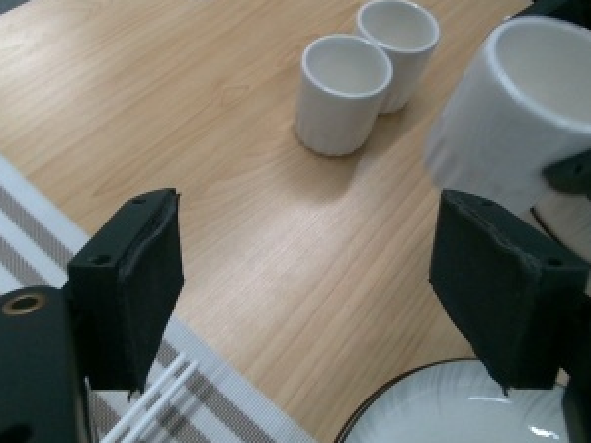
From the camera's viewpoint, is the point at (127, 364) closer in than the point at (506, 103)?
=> Yes
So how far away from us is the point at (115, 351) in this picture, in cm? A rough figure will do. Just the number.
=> 7
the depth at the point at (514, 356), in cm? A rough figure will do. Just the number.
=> 8
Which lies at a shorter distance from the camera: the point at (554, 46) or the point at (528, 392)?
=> point at (554, 46)
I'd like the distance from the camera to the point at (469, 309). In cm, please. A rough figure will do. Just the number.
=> 9
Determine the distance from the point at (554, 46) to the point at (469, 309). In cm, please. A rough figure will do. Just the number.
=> 15
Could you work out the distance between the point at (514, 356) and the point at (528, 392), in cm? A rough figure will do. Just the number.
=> 19
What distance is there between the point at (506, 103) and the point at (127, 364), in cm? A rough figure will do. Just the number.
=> 15
